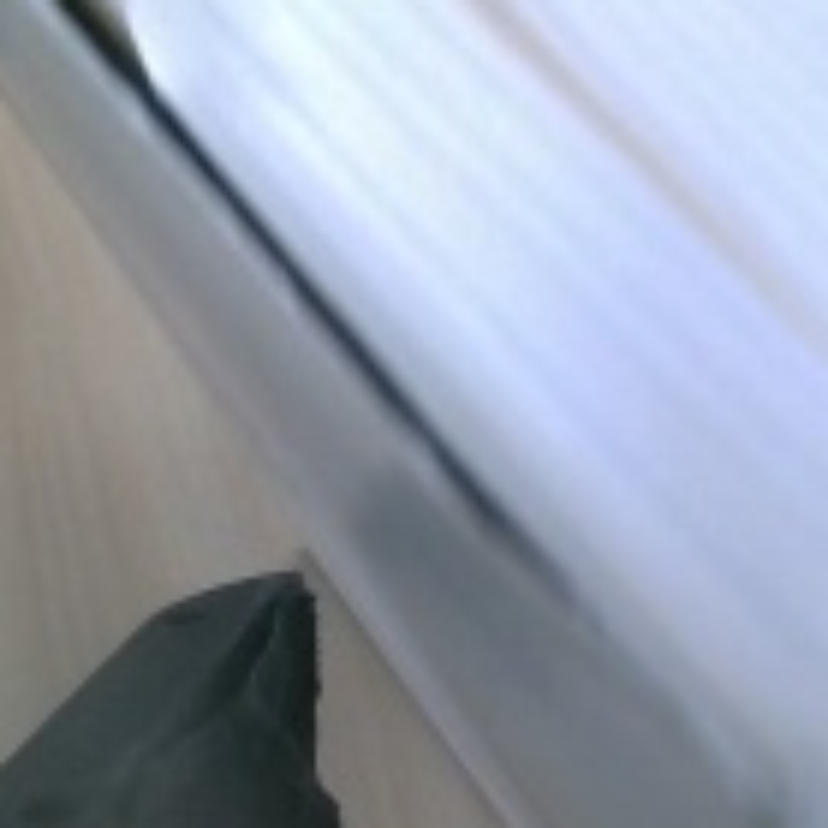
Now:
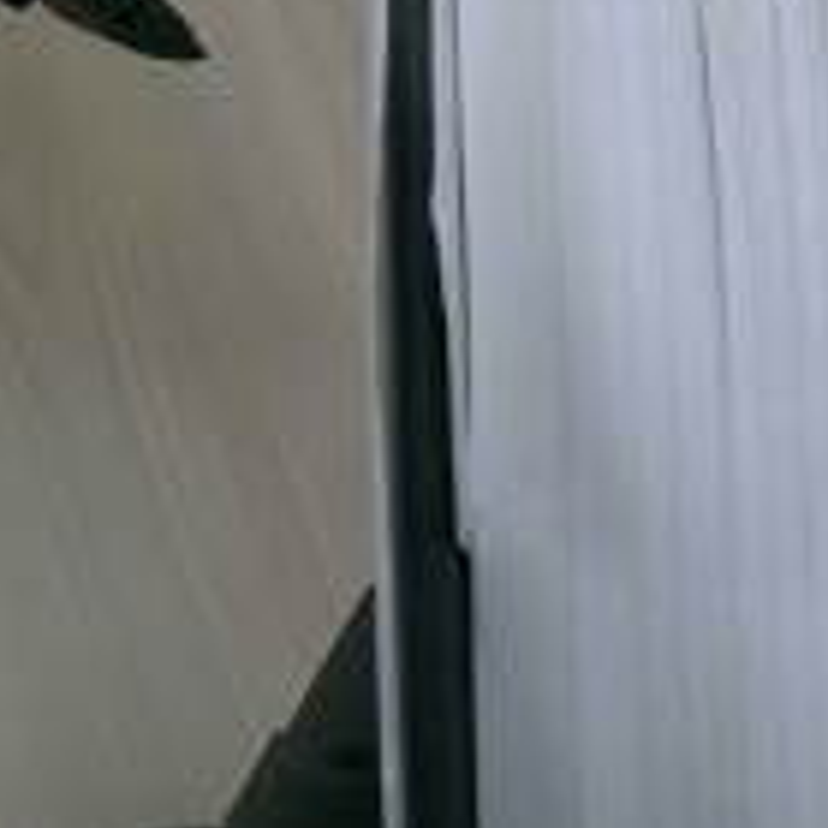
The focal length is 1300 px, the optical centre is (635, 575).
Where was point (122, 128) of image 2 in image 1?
[74, 386]
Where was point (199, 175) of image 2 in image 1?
[144, 426]
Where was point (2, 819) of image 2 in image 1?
out of view
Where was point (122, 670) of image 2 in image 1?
out of view
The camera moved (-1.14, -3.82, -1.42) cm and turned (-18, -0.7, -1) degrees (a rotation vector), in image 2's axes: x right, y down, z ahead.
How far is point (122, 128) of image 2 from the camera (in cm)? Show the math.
Same point in image 1: (74, 386)
Lens distortion: small
Without the rotation = (74, 386) rotated by (18, 0.7, 1) degrees = (43, -75)
Parallax in y = -75 - 128 = -203 px
Pixels from centre = -75 - 575 = -650 px
Depth = (focal length * move down - pixels from centre * move ahead) / parallax = (1300 * (-3.82) - (-650) * (-1.42)) / (-203) = (-4966 - 923) / (-203) = -5889 / (-203) = 29.0 cm
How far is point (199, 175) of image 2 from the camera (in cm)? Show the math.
Same point in image 1: (144, 426)
Lens distortion: small
Without the rotation = (144, 426) rotated by (18, 0.7, 1) degrees = (124, -26)
Parallax in y = -26 - 175 = -201 px
Pixels from centre = -26 - 575 = -601 px
Depth = (focal length * move down - pixels from centre * move ahead) / parallax = (1300 * (-3.82) - (-601) * (-1.42)) / (-201) = (-4966 - 853.42) / (-201) = -5819.42 / (-201) = 29.0 cm
